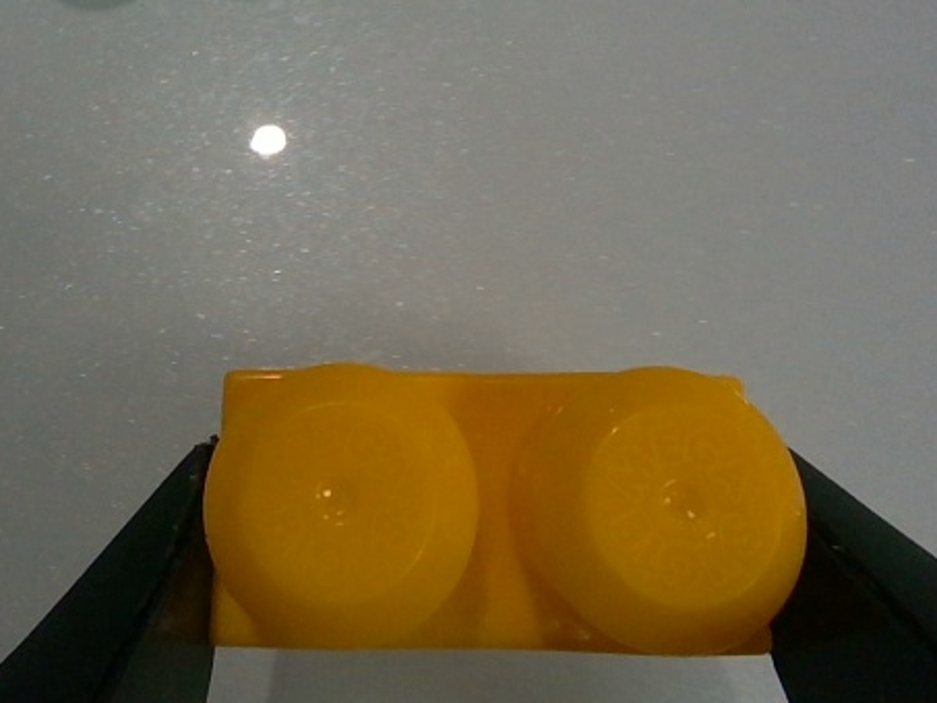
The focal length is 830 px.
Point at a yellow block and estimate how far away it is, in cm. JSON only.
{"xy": [580, 511], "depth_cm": 7.5}
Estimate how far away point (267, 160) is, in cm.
16.0
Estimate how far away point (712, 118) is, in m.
0.164
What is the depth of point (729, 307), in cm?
15.1
